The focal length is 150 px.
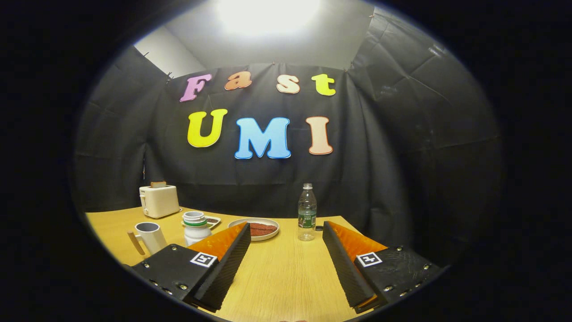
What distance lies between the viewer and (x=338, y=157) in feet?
3.01

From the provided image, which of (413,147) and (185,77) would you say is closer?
(413,147)

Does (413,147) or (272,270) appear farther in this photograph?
(413,147)

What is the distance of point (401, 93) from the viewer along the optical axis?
551 mm

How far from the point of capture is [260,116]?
3.002 feet

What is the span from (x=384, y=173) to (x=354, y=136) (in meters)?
0.34

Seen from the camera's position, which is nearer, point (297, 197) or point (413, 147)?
point (413, 147)

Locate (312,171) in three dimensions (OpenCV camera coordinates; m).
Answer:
(0.142, 0.032, 0.906)

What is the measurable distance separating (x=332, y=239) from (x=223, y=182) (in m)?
0.89

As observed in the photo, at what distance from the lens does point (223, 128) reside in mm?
902

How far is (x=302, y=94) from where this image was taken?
3.102 ft

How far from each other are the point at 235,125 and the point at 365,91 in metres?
0.98

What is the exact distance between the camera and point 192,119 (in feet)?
2.97

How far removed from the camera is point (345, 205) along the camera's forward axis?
35.16 inches

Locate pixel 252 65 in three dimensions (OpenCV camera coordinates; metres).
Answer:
(-0.324, -1.017, 0.951)

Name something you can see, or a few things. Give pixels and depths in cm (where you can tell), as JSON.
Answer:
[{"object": "white jar", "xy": [195, 227]}, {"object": "clear plastic bottle", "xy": [307, 214]}, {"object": "small tray", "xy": [213, 220], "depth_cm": 56.6}, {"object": "white toaster", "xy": [159, 201]}, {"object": "white cup", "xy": [149, 237]}, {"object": "wooden table", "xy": [277, 277]}]

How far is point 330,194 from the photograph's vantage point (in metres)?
0.90

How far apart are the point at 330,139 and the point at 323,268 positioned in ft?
2.76
